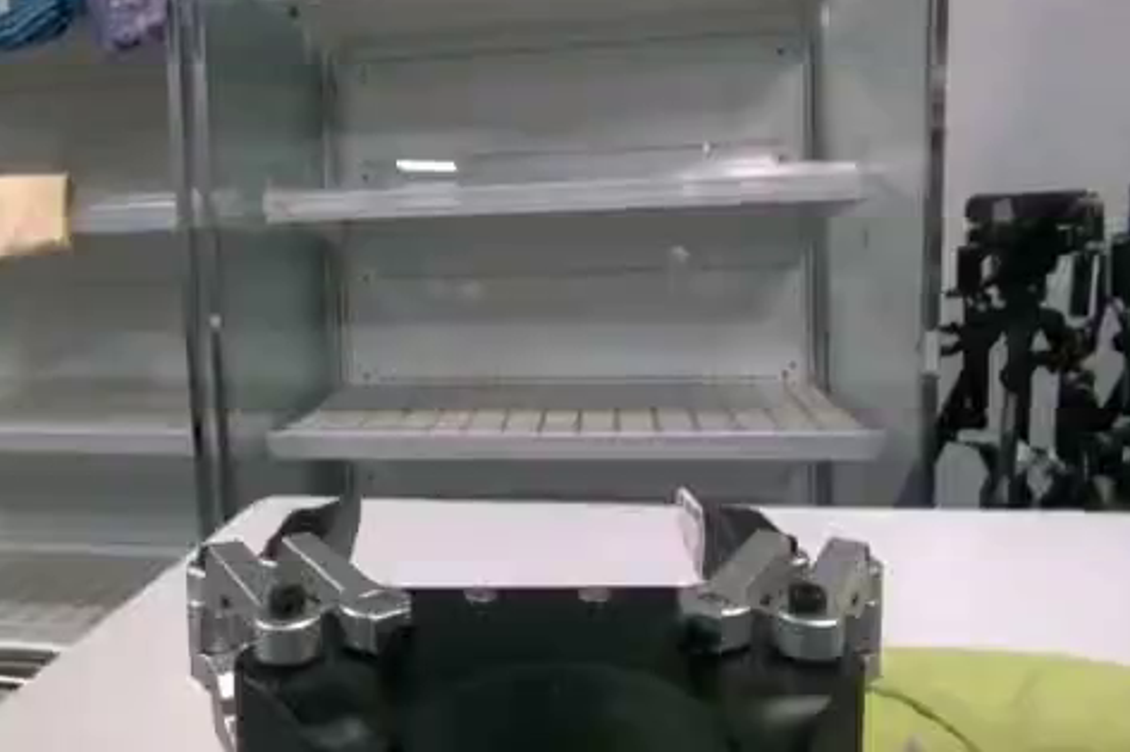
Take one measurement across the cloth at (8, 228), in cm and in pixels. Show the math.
Actual span ≈ 12.8 cm
Edges: (6, 178), (10, 257)
Span in pixels = √((10 - 6)² + (257 - 178)²) = 79 px
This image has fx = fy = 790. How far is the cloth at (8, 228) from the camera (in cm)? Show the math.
Distance from the camera = focal length × actual span / span in pixels = 790 × 12.8 / 79 = 128.0 cm
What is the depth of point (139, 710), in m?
0.412
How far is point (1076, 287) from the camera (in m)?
1.044
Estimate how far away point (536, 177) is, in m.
1.514
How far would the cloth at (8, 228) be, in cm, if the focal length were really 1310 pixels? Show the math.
Distance from the camera = focal length × actual span / span in pixels = 1310 × 12.8 / 79 = 212.3 cm
